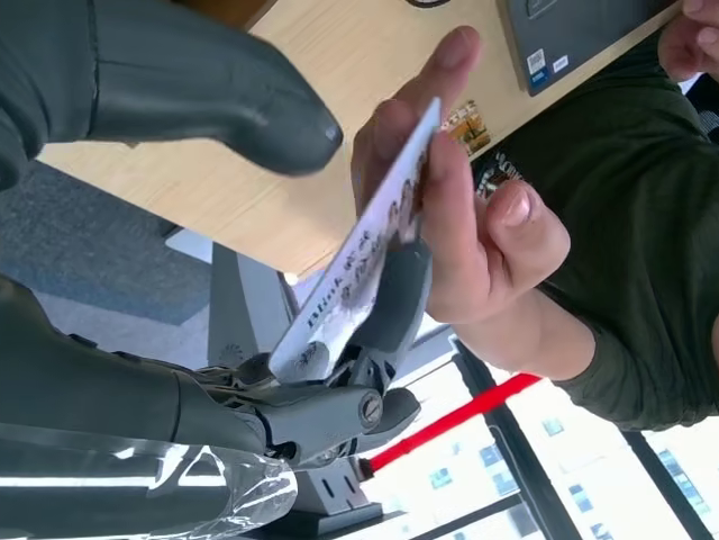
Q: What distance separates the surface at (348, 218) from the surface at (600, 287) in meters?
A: 0.340 metres
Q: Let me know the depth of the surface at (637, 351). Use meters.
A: 0.593 metres
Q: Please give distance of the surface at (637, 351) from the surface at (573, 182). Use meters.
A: 0.263 metres
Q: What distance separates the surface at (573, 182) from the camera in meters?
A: 0.728 metres
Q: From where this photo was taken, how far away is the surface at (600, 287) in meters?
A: 0.639 metres
